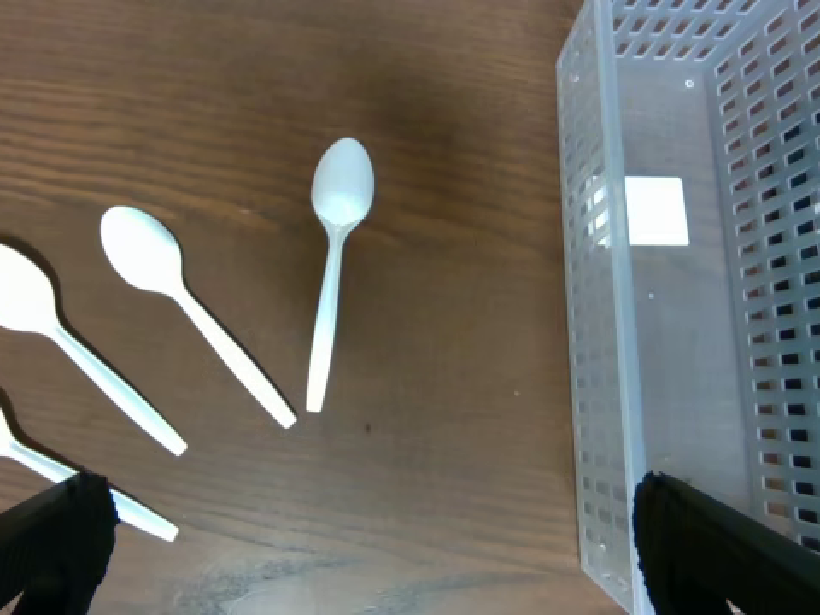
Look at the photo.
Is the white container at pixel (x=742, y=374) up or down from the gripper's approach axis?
down
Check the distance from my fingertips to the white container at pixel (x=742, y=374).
32.5 cm
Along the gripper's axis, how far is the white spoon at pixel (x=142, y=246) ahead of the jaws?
23.7 cm
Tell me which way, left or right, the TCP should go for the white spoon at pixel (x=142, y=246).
left
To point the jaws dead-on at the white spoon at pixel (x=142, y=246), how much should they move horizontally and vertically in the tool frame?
left 13.2 cm, down 3.8 cm
